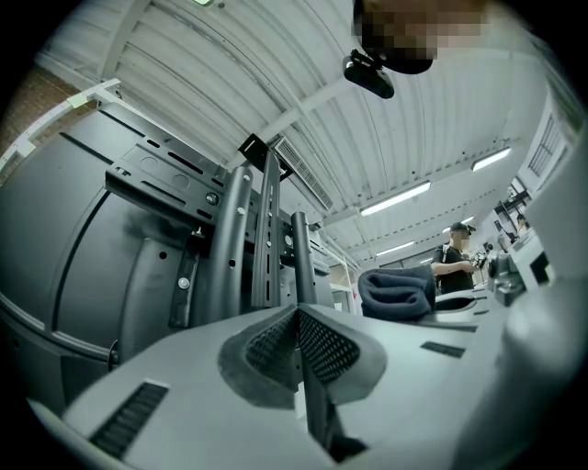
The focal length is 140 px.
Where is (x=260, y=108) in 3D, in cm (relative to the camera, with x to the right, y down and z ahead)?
(-34.4, -130.4, 109.4)

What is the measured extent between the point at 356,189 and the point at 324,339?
93.08 inches

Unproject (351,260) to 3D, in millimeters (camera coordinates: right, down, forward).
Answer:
(1671, 694, 3867)

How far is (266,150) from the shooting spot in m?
0.527

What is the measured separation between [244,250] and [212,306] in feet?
0.528

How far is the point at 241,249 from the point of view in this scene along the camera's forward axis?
198 mm

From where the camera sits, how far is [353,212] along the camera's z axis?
7.615 ft

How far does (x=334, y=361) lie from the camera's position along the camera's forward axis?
0.063m

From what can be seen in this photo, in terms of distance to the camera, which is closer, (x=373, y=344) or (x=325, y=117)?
(x=373, y=344)

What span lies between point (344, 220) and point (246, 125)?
2.163m

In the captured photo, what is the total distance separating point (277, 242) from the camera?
0.342m

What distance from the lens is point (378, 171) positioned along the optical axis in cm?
175.2

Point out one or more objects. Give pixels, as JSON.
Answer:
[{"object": "cloth", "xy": [397, 292]}]

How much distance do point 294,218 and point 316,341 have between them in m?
0.359

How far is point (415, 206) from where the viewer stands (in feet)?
7.962

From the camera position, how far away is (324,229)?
101.46 inches

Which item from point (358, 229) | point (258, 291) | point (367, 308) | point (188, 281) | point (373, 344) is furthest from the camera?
point (358, 229)

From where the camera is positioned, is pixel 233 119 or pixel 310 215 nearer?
pixel 233 119
